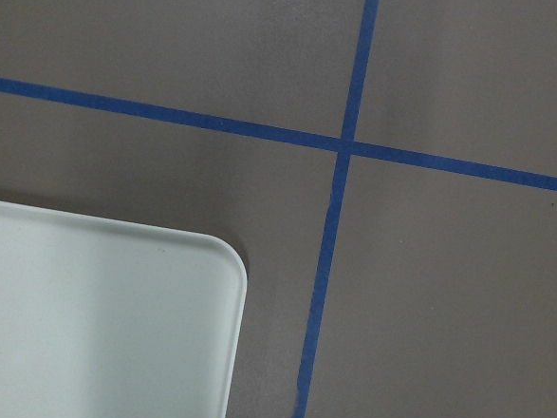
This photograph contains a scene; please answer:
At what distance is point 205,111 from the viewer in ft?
1.05

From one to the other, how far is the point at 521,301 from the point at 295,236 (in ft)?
0.59

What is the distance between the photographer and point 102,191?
32.1 centimetres

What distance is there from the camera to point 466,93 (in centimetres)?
32.6

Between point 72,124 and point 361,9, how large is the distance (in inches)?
8.97

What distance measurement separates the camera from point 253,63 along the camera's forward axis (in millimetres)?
321

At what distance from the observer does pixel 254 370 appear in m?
0.33

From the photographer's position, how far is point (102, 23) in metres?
0.32

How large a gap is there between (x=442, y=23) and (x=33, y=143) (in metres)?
0.31

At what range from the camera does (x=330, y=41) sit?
32.2 cm

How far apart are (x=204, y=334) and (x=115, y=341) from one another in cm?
6.5

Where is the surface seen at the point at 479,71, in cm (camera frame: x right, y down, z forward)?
(15.1, -10.3, 32.5)

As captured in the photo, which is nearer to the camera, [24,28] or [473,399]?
[24,28]

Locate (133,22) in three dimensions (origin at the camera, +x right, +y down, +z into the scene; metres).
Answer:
(-0.106, -0.136, 0.317)

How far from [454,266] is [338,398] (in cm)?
13.3

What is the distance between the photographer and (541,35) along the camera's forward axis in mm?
326

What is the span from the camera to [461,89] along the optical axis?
32.6cm

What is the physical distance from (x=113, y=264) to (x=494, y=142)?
298mm

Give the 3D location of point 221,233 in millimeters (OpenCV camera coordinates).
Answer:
(-42, 18, 325)
